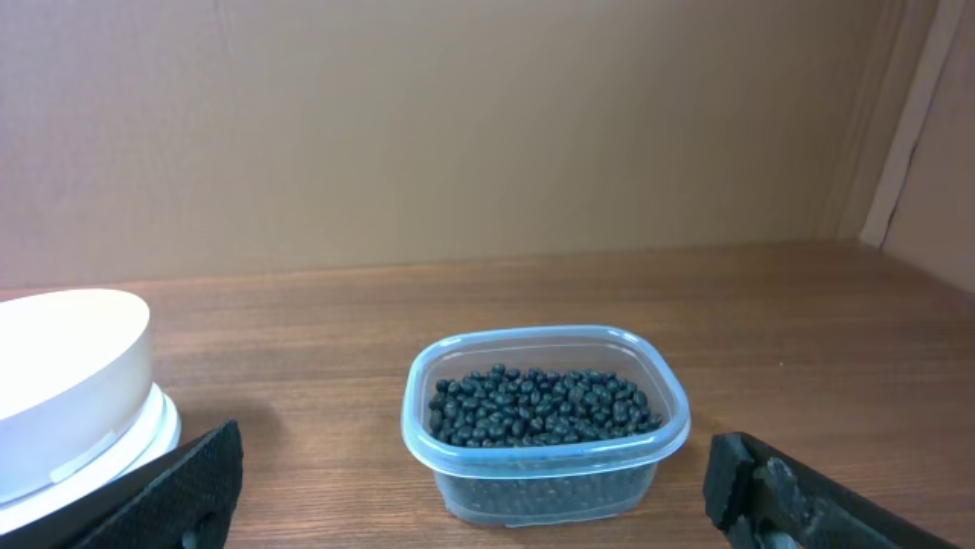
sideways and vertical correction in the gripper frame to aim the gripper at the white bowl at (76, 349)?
30.5 centimeters to the left, 13.3 centimeters down
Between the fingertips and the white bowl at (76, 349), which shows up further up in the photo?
the white bowl at (76, 349)
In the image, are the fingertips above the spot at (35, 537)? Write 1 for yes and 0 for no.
1
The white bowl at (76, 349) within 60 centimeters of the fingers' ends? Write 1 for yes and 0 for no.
1
